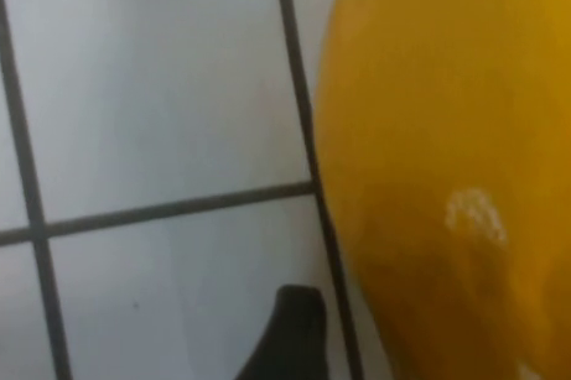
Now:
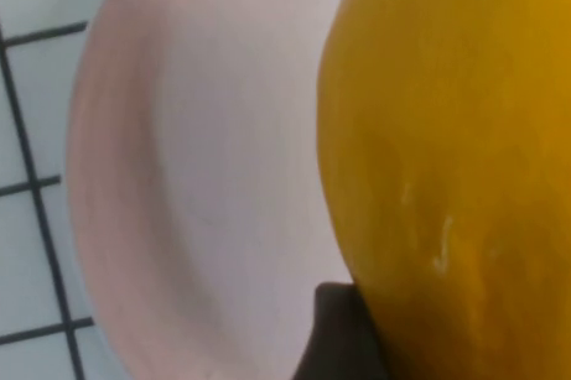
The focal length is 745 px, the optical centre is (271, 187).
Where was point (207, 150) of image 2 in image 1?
out of view
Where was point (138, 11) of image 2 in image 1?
out of view
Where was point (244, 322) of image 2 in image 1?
out of view
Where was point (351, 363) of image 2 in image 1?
on the gripper
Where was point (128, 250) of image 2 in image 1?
out of view
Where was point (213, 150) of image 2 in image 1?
out of view
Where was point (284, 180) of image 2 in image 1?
out of view
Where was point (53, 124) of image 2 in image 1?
out of view
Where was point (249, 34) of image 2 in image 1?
out of view
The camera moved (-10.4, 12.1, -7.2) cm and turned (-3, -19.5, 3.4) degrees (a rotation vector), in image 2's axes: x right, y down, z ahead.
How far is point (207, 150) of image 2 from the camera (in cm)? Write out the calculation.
In image 1: out of view, so can't triangulate
Depth by eye ≈ 19.7 cm
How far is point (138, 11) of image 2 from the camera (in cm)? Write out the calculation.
In image 1: out of view, so can't triangulate
Depth by eye ≈ 19.0 cm
